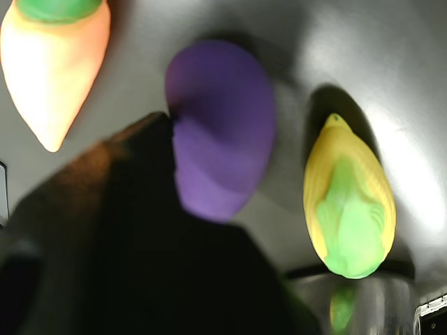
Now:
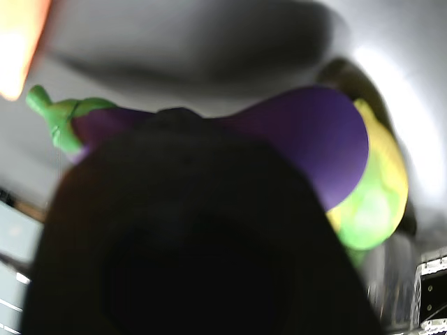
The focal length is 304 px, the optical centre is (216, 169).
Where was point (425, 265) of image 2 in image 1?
[427, 305]
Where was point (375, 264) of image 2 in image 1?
[374, 305]
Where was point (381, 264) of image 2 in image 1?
[380, 306]
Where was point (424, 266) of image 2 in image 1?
[425, 306]
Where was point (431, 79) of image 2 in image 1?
[413, 136]
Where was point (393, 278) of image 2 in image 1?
[392, 316]
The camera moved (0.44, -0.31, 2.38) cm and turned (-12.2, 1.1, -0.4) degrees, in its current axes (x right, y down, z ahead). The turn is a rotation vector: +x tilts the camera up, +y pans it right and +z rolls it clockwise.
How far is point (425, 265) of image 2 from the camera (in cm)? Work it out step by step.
In image 1: (427, 305)
Lens distortion: too large to triangulate
Depth by eye ≈ 31.1 cm
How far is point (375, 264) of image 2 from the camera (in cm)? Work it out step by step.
In image 1: (374, 305)
Lens distortion: too large to triangulate
Depth by eye ≈ 18.7 cm
